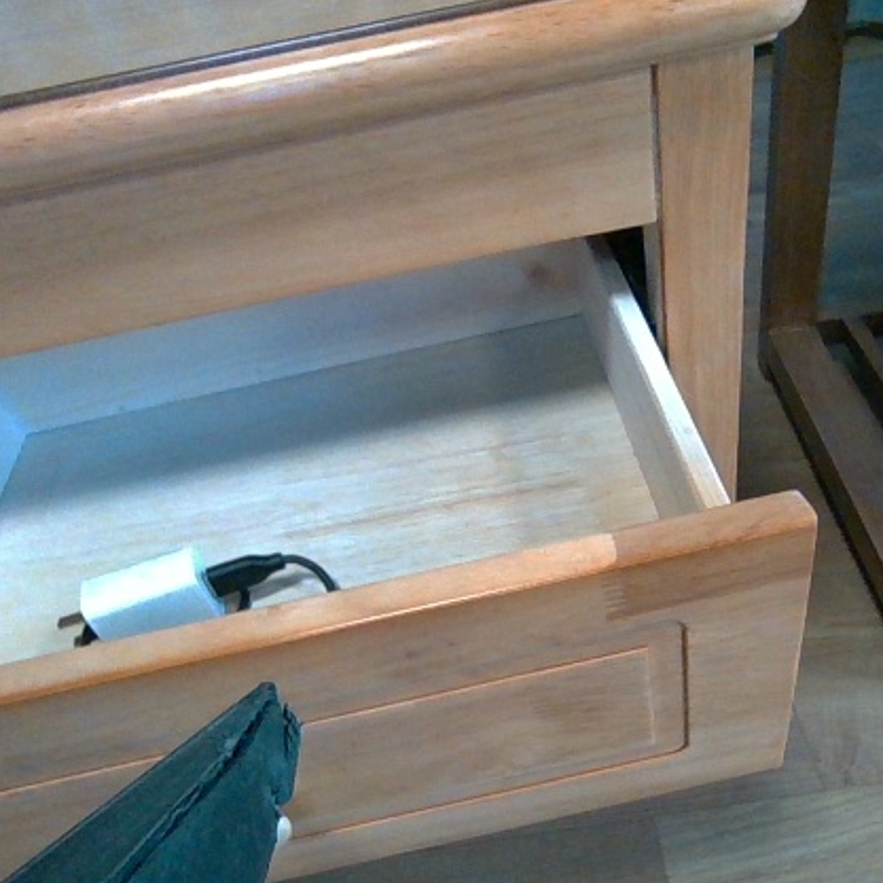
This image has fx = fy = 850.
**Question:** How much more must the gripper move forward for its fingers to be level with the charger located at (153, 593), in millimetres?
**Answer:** The charger located at (153, 593): 210 millimetres.

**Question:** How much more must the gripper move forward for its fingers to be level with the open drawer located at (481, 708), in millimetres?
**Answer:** The open drawer located at (481, 708): 121 millimetres.

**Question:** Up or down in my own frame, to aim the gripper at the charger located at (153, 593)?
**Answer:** The gripper should go down.

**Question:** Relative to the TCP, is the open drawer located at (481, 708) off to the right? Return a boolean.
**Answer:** false

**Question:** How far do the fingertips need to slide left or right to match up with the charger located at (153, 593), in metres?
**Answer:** About 0.172 metres left.

